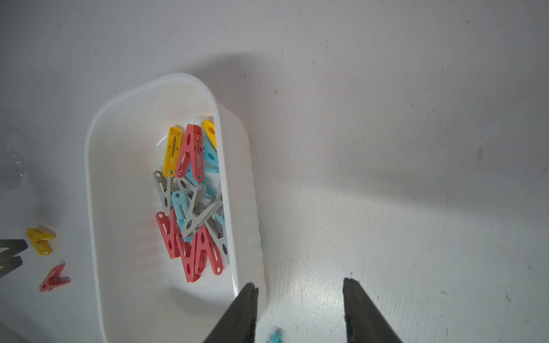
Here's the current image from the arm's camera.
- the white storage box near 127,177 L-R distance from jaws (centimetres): left: 17.8
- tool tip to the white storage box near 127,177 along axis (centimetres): 13.1
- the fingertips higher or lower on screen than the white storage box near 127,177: lower
